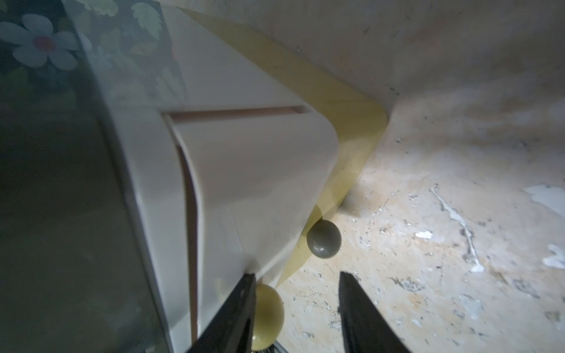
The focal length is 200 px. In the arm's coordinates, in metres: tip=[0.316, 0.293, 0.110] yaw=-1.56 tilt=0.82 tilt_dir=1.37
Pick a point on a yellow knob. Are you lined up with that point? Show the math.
Yellow knob: pixel (269, 315)
Where the gripper would land, going straight down: (382, 211)
Offset right in the picture ~ -0.008 m
Offset up in the picture ~ -0.019 m
Picture right, in the arm's axes = (cos(yaw), sin(yaw)) = (cos(-1.56), sin(-1.56)) = (0.011, -1.000)
Picture up, in the arm's axes = (-sin(yaw), cos(yaw)) = (1.000, 0.011)
Move = offset right * picture right + offset up * picture up = -0.008 * (0.011, -1.000) + (-0.019) * (1.000, 0.011) = (-0.019, 0.008) m
New position = tip + move = (0.316, 0.293) + (-0.019, 0.008) = (0.297, 0.301) m
Distance to move = sqrt((-0.019)**2 + 0.008**2) = 0.021 m
Lined up (within 0.02 m)? 0.021 >= 0.02, so no
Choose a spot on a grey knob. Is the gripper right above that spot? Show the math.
Grey knob: pixel (324, 239)
Where the gripper would land, going straight down: (382, 211)
Offset right in the picture ~ -0.022 m
Offset up in the picture ~ -0.015 m
Picture right, in the arm's axes = (cos(yaw), sin(yaw)) = (cos(-1.56), sin(-1.56)) = (0.011, -1.000)
Picture up, in the arm's axes = (-sin(yaw), cos(yaw)) = (1.000, 0.011)
Move = offset right * picture right + offset up * picture up = -0.022 * (0.011, -1.000) + (-0.015) * (1.000, 0.011) = (-0.015, 0.022) m
New position = tip + move = (0.316, 0.293) + (-0.015, 0.022) = (0.301, 0.315) m
Distance to move = sqrt((-0.015)**2 + 0.022**2) = 0.027 m
Lined up (within 0.02 m)? 0.027 >= 0.02, so no
